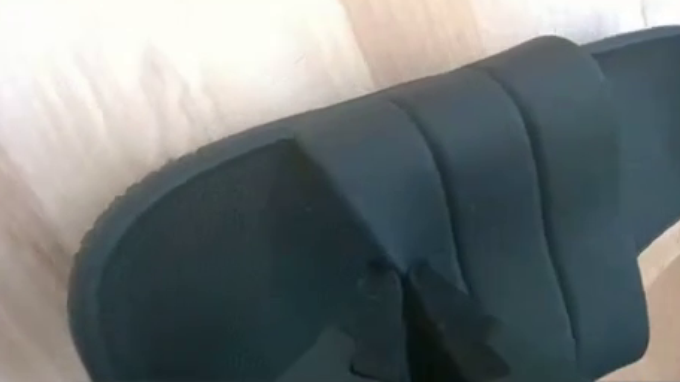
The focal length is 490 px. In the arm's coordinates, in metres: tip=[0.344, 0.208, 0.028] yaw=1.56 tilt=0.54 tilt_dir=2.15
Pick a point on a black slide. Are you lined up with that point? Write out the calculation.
Black slide: pixel (515, 170)
Spot straight below the gripper: (330, 251)
Error right in the picture ≈ 0.033 m
Error up in the picture ≈ 0.025 m
Picture right, in the arm's axes = (cos(yaw), sin(yaw)) = (cos(1.56), sin(1.56)) = (0.011, 1.000)
Picture up, in the arm's axes = (-sin(yaw), cos(yaw)) = (-1.000, 0.011)
Move = error right × picture right + error up × picture up = 0.033 × (0.011, 1.000) + 0.025 × (-1.000, 0.011) = (-0.025, 0.033) m
Target = tip + move = (0.344, 0.208) + (-0.025, 0.033) = (0.319, 0.241) m
Distance to move = √((-0.025)² + 0.033²) = 0.041 m
Lined up (within 0.02 m)? 0.041 ≥ 0.02, so no
